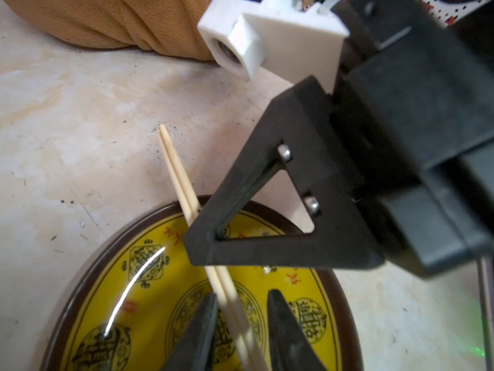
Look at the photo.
**What's the fingertip-to-target distance if the target is the yellow plate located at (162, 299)?
[1] 8.3 cm
[2] 4.9 cm**
2

